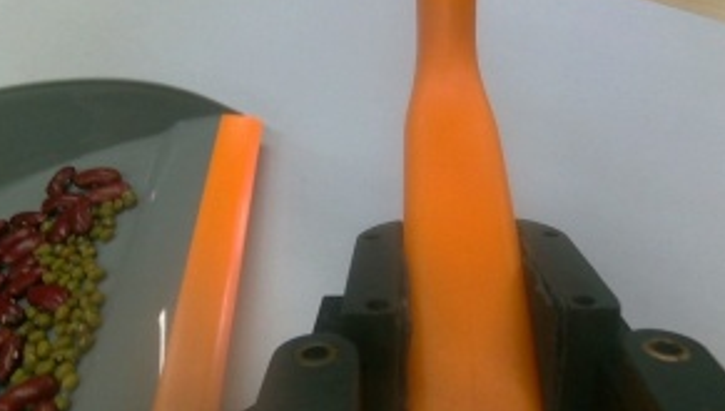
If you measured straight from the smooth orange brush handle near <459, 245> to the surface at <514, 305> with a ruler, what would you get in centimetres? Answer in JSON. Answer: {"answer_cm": 1.4}
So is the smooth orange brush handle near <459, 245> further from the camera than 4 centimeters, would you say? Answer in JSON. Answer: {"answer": true}
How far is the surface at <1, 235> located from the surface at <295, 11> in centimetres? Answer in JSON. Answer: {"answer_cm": 19.4}
